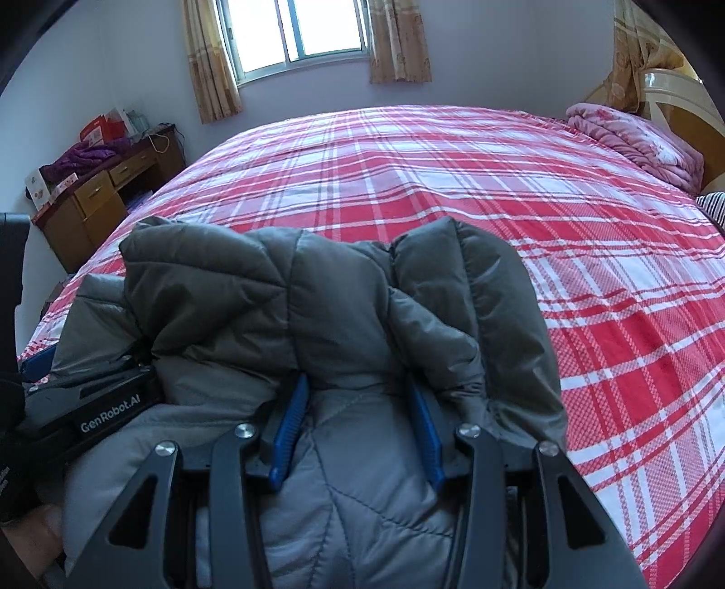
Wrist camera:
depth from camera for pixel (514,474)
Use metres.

Roughly 0.061 m.

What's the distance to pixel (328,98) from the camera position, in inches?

I'd say 57.1 in.

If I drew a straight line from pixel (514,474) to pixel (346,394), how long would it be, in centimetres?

Roughly 7.3 cm in a straight line.

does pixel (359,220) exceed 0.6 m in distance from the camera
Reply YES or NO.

NO.

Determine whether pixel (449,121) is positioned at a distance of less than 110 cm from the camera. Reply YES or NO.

YES.

